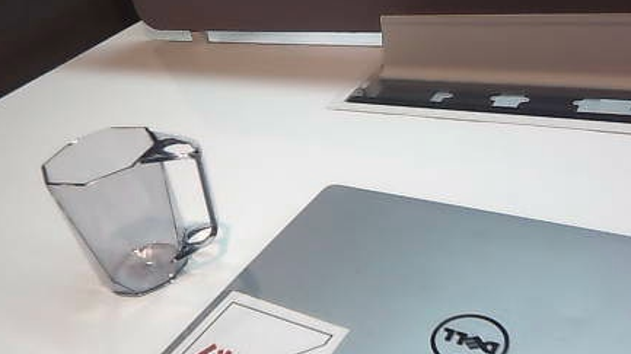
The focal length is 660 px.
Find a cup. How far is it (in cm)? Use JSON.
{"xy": [108, 182], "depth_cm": 42.5}
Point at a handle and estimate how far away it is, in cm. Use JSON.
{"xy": [166, 149], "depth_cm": 45.4}
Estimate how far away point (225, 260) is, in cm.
49.8
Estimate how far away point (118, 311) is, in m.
0.48
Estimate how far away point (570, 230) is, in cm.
40.7
